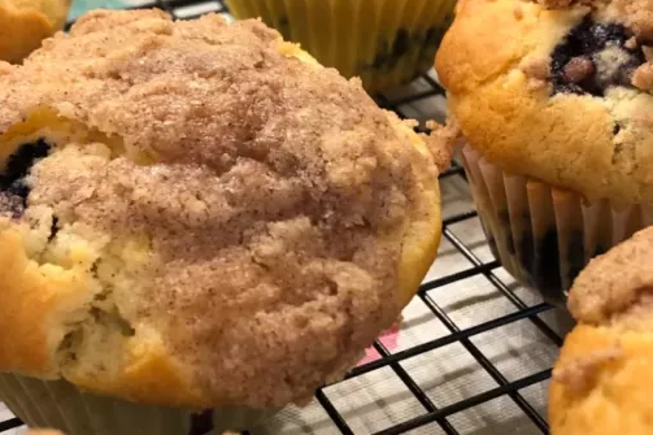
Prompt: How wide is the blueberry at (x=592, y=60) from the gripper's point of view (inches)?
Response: 0.8 inches.

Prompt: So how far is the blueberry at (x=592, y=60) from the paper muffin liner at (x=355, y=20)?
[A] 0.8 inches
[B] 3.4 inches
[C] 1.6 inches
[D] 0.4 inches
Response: [B]

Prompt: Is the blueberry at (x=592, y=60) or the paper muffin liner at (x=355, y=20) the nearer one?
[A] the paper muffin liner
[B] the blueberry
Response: [B]

